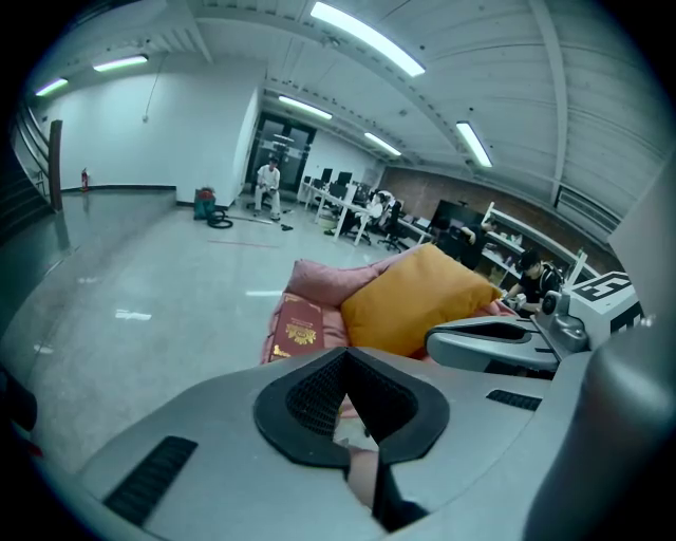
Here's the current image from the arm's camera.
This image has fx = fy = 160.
Distance of the surface at column 230, row 284 from the lens (feet)? Format: JSON
Answer:
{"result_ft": 3.8}
What's the camera-distance offset of the surface at column 337, row 264 beyond the book @ column 301, row 331 (feet)? Format: JSON
Answer:
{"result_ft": 5.3}
How far does the camera sit from the surface at column 229, row 223 (feet)? Format: JSON
Answer:
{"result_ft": 6.7}
For my depth test, please say which of the surface at column 286, row 298 and the surface at column 228, row 197 is the farther object. Format: JSON
Answer:
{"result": "surface at column 228, row 197"}
What's the as-the-crow-flies distance from the book @ column 301, row 331 to the surface at column 337, row 264 (feet)? Format: JSON
Answer:
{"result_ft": 5.4}
Estimate the distance between the camera and the surface at column 238, row 156. Measure in feet. Format: JSON
Answer:
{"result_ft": 7.6}
